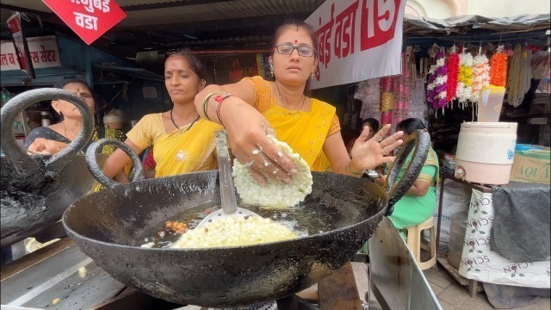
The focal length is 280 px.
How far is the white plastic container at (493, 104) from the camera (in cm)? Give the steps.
Edge pixels: (493, 86), (486, 122)
Actual size ≈ 11.9 cm
Apparent size = √((493 − 486)² + (122 − 86)²) = 37 px
Distance from the camera = focal length × actual size / apparent size = 280 × 11.9 / 37 = 90.1 cm
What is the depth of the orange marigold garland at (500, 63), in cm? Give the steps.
Edge pixels: (499, 45), (498, 86)
Actual size ≈ 38.1 cm
Apparent size = √((499 − 498)² + (86 − 45)²) = 41 px
Distance from the camera = focal length × actual size / apparent size = 280 × 38.1 / 41 = 260.2 cm
